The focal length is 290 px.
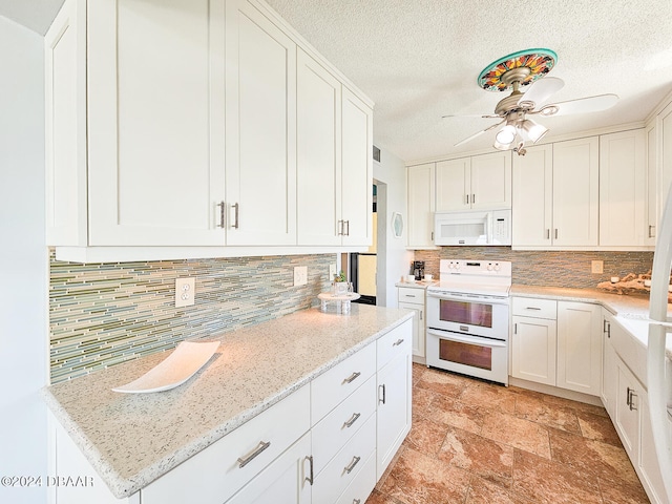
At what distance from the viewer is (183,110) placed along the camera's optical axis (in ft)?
3.14

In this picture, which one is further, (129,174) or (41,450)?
(41,450)

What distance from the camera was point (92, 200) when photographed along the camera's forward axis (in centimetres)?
78

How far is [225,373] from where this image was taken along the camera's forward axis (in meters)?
1.03

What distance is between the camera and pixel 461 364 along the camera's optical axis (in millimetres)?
2945

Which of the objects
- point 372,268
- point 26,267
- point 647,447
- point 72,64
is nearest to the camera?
point 72,64

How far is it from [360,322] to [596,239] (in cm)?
249

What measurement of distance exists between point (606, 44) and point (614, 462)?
2.42 metres

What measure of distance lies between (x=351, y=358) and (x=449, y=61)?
1698 millimetres

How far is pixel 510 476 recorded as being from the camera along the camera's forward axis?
1698mm

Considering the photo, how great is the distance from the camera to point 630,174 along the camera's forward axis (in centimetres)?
247

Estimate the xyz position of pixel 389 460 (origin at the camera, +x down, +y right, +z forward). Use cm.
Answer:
(123, 31, 170)

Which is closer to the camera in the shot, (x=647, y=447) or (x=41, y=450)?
(x=41, y=450)

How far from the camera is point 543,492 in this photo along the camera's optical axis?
62.4 inches

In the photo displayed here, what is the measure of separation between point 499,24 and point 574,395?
2.94 metres

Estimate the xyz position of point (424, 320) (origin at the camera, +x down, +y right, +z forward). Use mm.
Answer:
(763, 984, 3197)

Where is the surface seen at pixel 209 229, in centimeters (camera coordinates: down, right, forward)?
(-8, -46, 104)

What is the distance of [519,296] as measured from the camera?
2.70m

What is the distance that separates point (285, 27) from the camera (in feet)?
4.45

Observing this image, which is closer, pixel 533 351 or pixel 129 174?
pixel 129 174

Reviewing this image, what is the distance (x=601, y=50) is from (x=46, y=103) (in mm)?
2533

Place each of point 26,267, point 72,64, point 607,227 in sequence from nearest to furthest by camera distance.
1. point 72,64
2. point 26,267
3. point 607,227

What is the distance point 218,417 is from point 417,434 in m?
1.81
